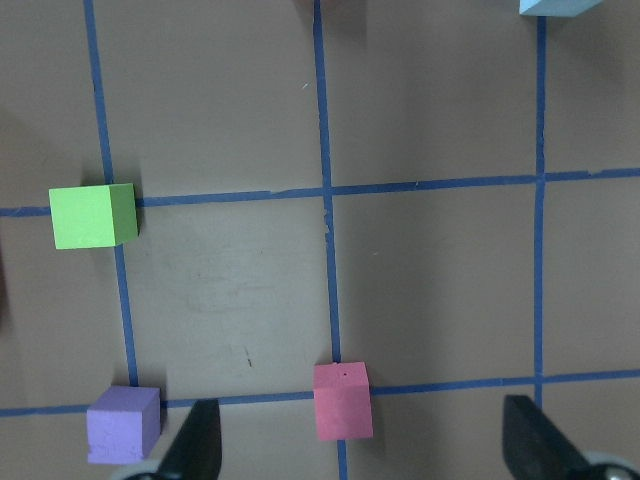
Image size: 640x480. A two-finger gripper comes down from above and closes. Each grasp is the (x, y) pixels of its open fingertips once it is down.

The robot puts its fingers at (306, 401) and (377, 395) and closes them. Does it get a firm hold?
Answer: Yes

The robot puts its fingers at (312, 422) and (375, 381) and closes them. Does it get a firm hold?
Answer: Yes

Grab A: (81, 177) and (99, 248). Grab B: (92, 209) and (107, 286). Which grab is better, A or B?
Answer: A

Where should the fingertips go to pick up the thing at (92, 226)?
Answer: [[93, 170], [108, 253]]

